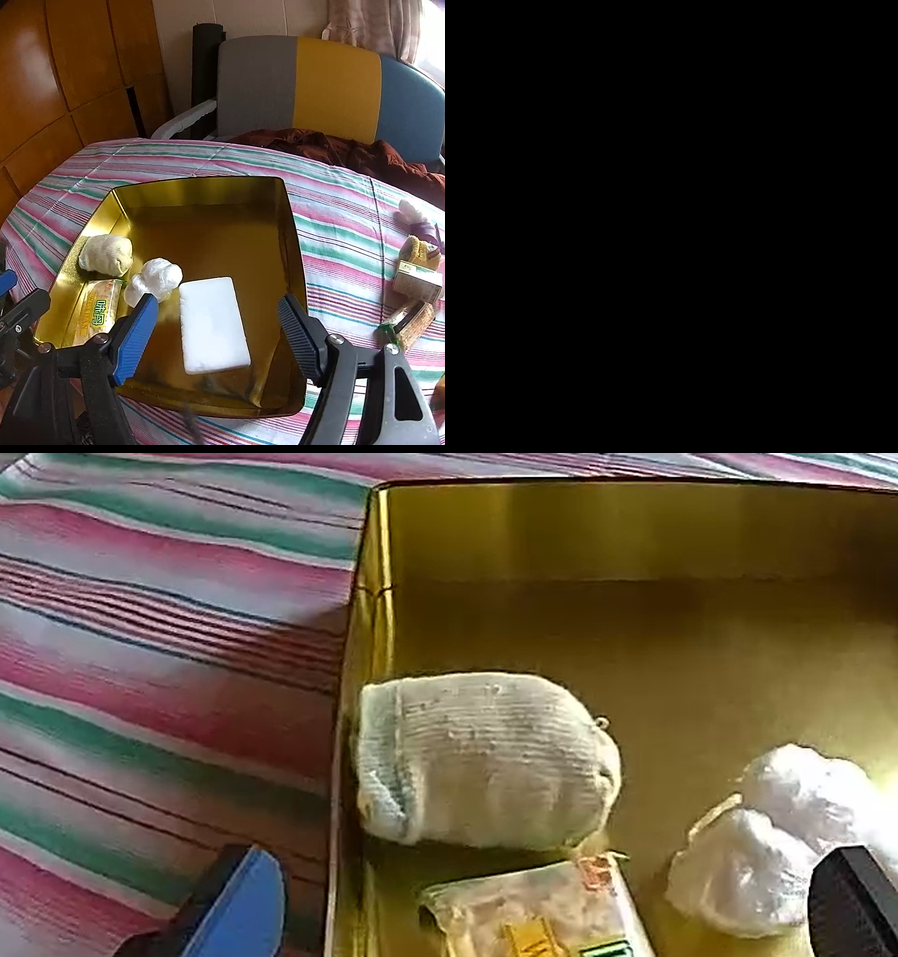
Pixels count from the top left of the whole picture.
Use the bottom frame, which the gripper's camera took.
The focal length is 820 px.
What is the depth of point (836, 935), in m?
0.104
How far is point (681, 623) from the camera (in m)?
0.338
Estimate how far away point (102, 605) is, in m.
0.319
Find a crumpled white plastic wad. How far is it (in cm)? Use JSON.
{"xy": [761, 845], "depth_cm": 21.1}
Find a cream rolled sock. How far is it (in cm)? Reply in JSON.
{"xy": [482, 780], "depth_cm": 22.6}
